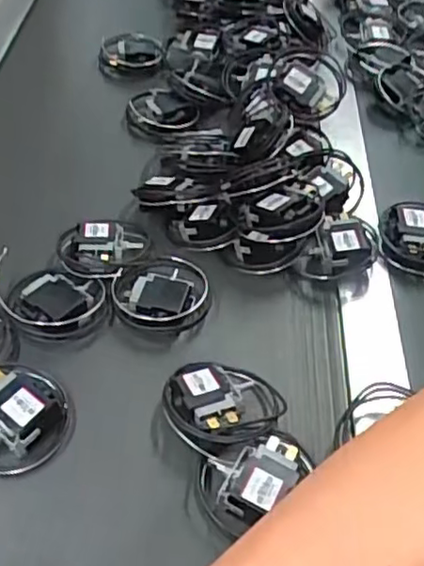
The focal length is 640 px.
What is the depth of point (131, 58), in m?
0.803
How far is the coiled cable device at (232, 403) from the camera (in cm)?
46.6
